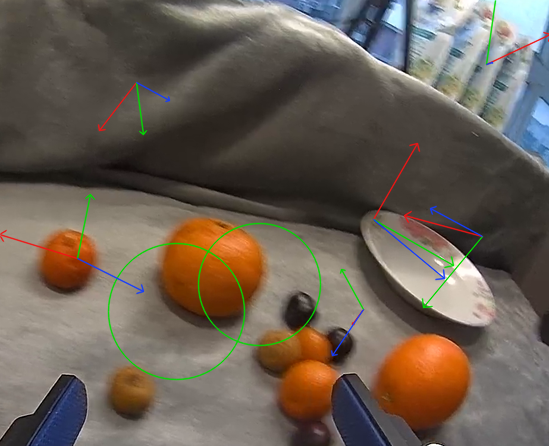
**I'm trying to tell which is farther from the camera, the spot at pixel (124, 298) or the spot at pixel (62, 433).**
That's the spot at pixel (124, 298).

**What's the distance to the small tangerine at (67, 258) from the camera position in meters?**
I'd say 0.209 m.

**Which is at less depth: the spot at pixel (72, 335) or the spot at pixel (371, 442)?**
The spot at pixel (371, 442) is in front.

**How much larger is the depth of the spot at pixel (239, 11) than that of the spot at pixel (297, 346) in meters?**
The spot at pixel (239, 11) is farther by 0.071 m.

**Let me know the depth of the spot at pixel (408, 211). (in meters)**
0.446 m, roughly.

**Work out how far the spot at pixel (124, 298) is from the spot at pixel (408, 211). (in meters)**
It's about 0.356 m.

